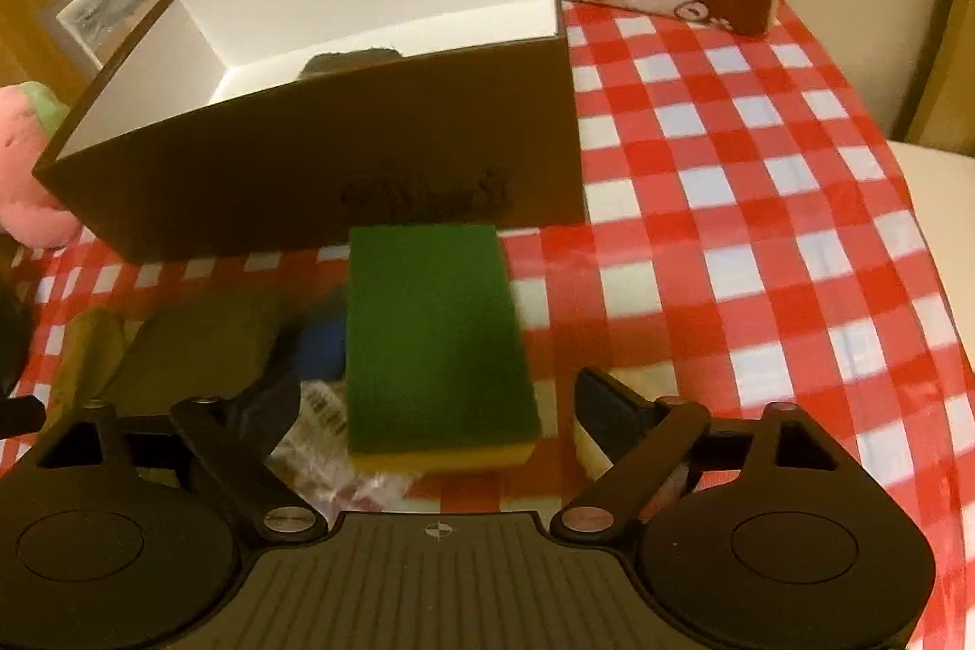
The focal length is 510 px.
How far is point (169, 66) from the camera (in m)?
0.401
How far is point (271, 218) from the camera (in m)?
0.284
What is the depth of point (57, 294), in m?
0.370
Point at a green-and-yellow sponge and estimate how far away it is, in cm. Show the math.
Position in the image: (439, 351)
Endpoints: (346, 352), (525, 345)
Apparent size = √((525 - 346)² + (352 - 345)²) = 179 px
Real size ≈ 7.0 cm
Distance from the camera = focal length · real size / apparent size = 510 · 7.0 / 179 = 19.9 cm
